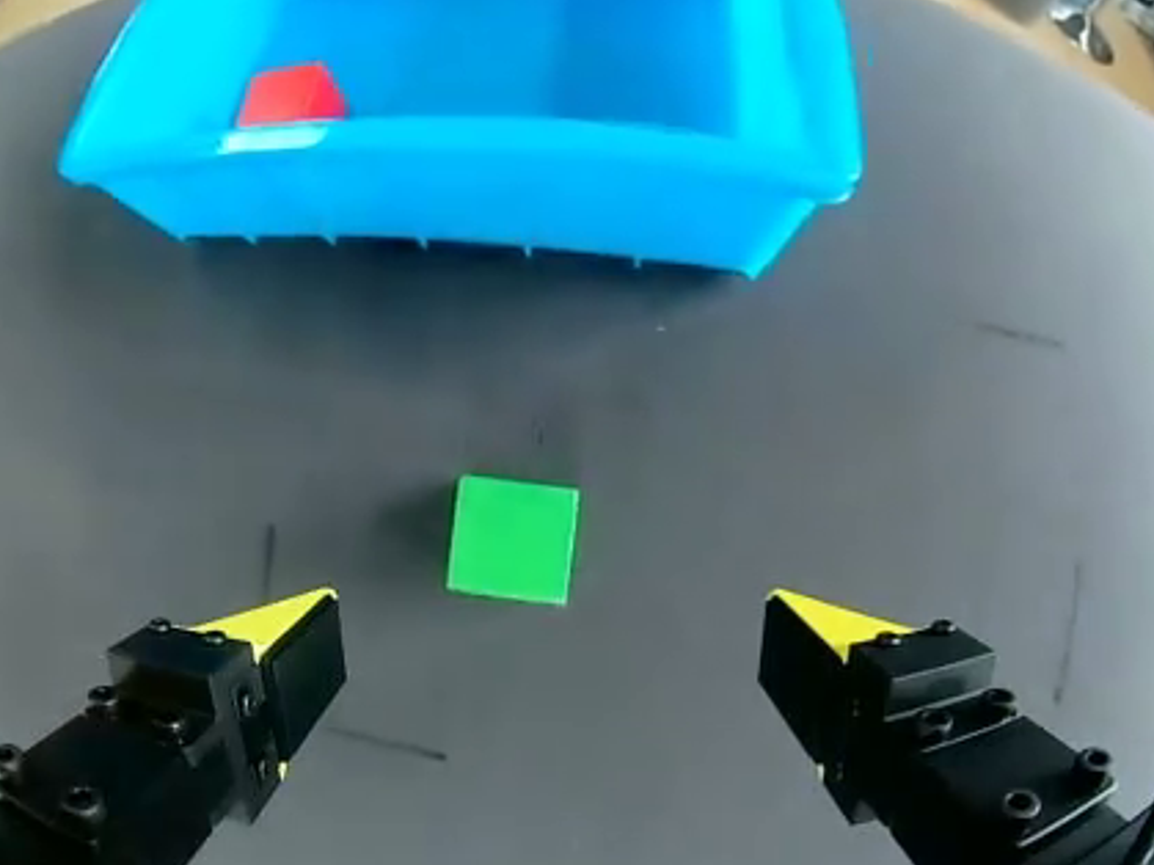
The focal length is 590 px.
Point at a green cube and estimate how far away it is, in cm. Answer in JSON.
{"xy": [510, 535], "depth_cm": 14.0}
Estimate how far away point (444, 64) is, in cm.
19.5
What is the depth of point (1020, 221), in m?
0.182
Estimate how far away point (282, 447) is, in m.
0.175
